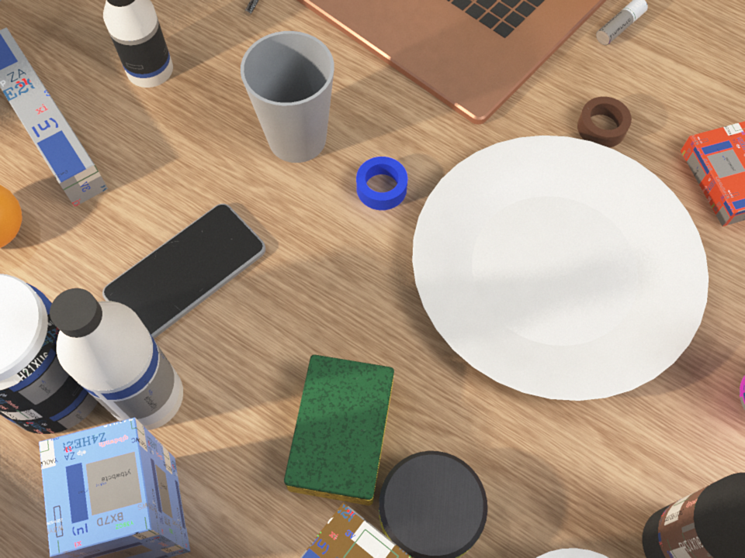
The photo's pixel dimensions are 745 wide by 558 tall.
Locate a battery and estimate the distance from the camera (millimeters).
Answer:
(621, 21), 859 millimeters

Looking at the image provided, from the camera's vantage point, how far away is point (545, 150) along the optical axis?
31.04 inches

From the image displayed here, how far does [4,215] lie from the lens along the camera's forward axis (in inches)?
28.63

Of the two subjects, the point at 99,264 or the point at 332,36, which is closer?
the point at 99,264

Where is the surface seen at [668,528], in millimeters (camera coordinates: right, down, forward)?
(217, 183, 597)

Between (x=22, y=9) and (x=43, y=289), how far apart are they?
0.342 metres

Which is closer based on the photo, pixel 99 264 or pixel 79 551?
pixel 79 551

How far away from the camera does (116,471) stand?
55.0 cm

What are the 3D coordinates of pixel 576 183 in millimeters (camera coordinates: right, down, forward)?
(197, -92, 786)

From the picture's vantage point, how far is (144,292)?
29.00 inches

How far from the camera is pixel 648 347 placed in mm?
708

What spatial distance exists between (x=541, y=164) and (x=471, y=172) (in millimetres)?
70

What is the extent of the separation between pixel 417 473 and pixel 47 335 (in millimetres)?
297

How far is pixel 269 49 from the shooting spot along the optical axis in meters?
0.744

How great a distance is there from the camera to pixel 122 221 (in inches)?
30.58

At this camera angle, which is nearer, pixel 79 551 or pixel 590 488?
pixel 79 551

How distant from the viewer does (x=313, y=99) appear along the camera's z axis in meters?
0.706

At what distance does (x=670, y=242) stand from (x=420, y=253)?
23.2cm
